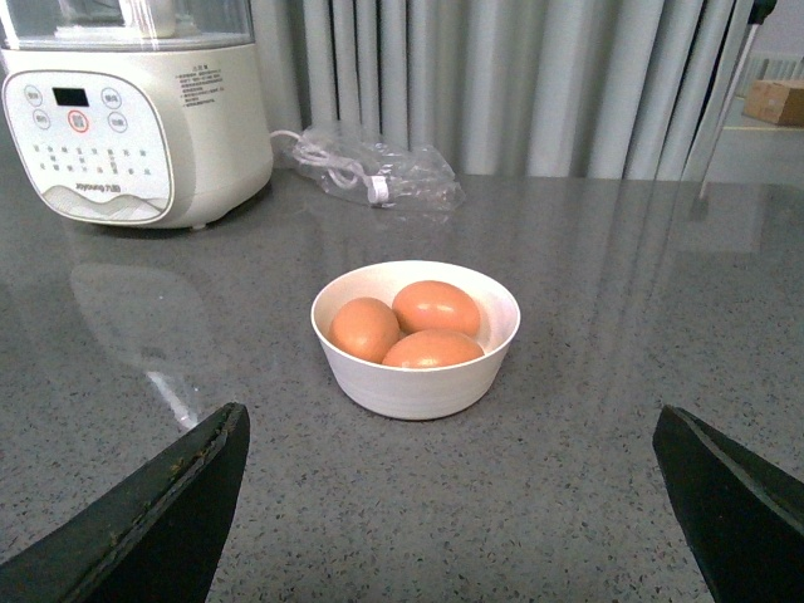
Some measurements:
Q1. In this wrist-cam shot, is the white kitchen appliance on the left or the right side of the fingers?
a: right
b: left
A1. b: left

Q2. How far is it, along the gripper's heading, from the fingertips to the white kitchen appliance?
a: 0.72 m
b: 0.18 m
c: 0.36 m
A2. c: 0.36 m

Q3. gripper axis vs the white bowl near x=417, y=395: inside 0.045 m?
a: Yes
b: No
A3. b: No

Q4. how far ahead along the gripper direction is the white bowl
a: 0.12 m
b: 0.07 m
A4. a: 0.12 m

